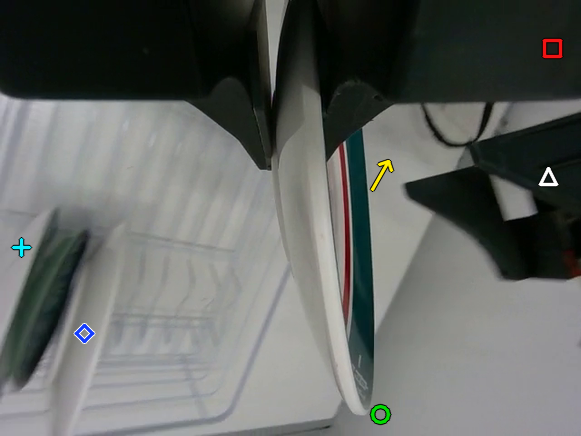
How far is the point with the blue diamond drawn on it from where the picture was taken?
255 mm
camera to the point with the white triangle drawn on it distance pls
189 mm
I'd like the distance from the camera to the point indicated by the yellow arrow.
633 mm
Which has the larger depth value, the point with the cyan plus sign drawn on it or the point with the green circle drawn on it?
the point with the green circle drawn on it
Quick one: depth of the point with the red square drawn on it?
31 mm
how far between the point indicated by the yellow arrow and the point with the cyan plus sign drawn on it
547 mm
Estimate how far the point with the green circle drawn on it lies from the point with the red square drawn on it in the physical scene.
977 mm
